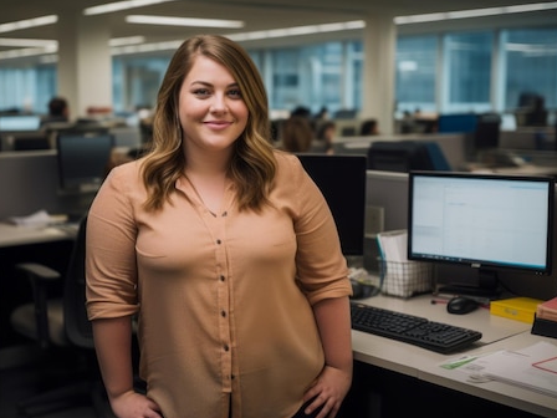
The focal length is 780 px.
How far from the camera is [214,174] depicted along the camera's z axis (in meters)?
1.63

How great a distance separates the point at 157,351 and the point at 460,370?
0.69 m

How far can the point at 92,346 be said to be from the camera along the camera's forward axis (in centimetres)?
293

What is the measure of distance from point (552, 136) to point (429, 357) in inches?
255

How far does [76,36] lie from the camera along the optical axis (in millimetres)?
10142

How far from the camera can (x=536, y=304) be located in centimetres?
228

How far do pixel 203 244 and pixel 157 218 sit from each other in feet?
0.36

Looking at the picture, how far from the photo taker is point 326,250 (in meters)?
1.66

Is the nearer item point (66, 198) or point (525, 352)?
point (525, 352)

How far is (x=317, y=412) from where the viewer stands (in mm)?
1643

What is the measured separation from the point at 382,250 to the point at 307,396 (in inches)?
38.3

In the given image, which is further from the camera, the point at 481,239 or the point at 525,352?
the point at 481,239

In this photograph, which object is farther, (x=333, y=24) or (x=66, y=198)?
(x=333, y=24)

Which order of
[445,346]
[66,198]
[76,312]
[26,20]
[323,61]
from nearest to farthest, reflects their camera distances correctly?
[445,346] < [76,312] < [66,198] < [26,20] < [323,61]

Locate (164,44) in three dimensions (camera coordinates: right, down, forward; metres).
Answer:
(-2.35, -3.40, 15.97)

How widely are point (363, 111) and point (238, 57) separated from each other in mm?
10011

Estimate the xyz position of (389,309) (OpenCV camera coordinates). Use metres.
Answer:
(0.33, 0.30, 2.34)

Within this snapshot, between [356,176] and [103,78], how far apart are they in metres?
8.55

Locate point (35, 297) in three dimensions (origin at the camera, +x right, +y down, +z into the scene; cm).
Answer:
(-98, 36, 310)

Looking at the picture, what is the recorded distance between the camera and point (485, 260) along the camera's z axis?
2.39 m

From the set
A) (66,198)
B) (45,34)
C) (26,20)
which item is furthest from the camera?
(45,34)

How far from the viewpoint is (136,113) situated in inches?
535

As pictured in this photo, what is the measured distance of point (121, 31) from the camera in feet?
42.6
